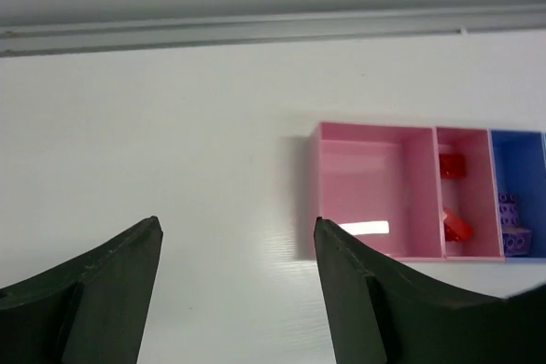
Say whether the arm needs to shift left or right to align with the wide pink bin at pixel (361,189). right
